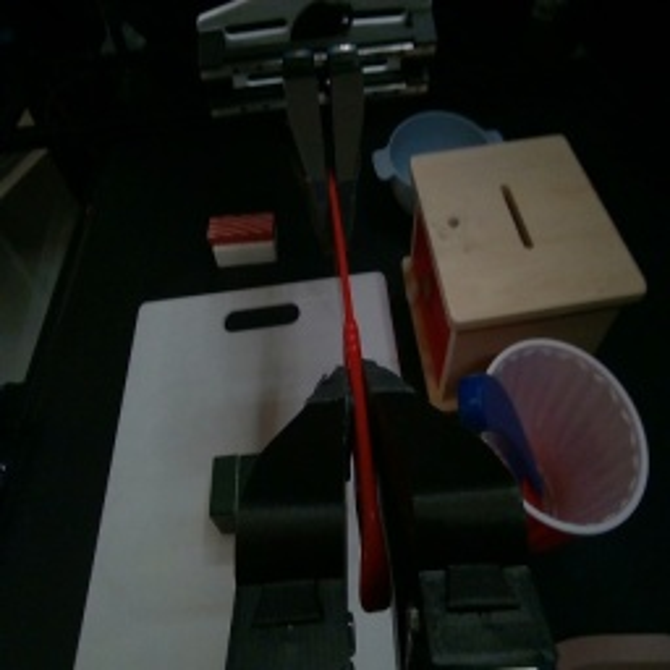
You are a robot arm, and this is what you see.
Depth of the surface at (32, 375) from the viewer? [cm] Around 39.3 cm.
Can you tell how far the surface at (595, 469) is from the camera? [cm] 26.4 cm.
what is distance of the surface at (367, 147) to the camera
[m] Around 0.537 m.
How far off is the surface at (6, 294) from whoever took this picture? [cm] Estimated at 41.9 cm.
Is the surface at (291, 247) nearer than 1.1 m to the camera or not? Yep
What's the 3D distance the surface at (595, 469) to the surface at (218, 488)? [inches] Somewhere around 10.2 in.
